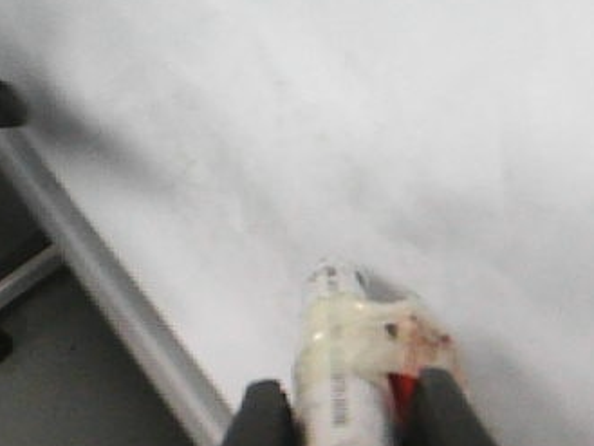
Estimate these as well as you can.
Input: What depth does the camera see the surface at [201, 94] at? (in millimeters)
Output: approximately 275 mm
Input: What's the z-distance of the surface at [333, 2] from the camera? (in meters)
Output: approximately 0.243 m
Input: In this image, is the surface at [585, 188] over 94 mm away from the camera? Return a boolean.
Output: true
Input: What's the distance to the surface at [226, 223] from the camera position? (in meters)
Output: approximately 0.276 m
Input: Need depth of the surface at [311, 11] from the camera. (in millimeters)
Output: approximately 248 mm
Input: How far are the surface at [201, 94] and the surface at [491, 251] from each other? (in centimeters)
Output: approximately 10.6 cm
